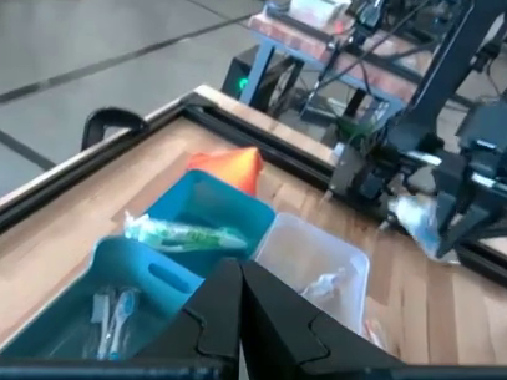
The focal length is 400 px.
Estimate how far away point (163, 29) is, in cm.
372.8
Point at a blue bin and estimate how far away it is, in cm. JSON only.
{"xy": [202, 202], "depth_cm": 55.4}
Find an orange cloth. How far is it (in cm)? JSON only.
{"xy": [232, 166], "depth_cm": 58.3}
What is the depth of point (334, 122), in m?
2.691
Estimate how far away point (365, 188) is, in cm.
69.6
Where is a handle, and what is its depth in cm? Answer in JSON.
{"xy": [107, 117], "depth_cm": 62.6}
